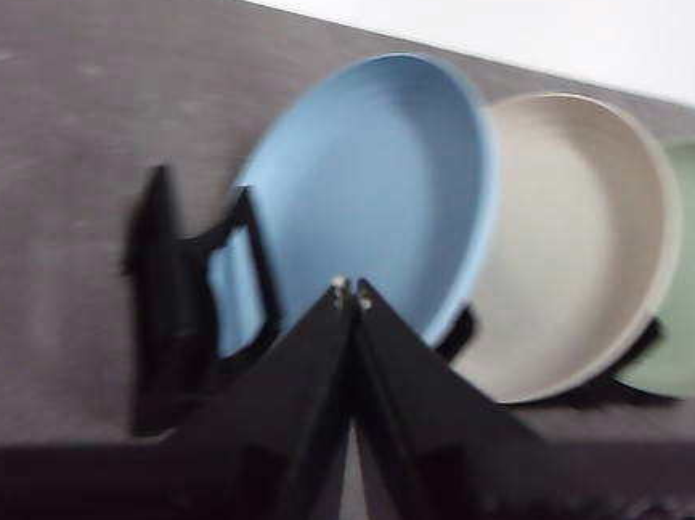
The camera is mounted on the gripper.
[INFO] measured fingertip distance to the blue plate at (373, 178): 0.296 m
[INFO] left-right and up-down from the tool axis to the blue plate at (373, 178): right: 0.013 m and down: 0.090 m
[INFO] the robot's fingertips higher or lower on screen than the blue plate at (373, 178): lower
